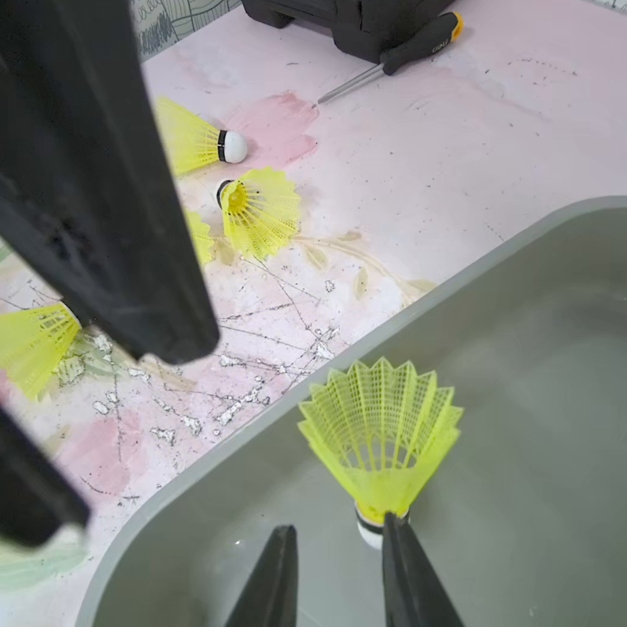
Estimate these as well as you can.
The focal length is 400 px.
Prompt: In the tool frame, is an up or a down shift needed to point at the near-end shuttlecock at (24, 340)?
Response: down

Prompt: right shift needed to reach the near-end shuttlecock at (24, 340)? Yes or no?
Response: no

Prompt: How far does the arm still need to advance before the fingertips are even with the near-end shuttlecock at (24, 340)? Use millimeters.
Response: ~176 mm

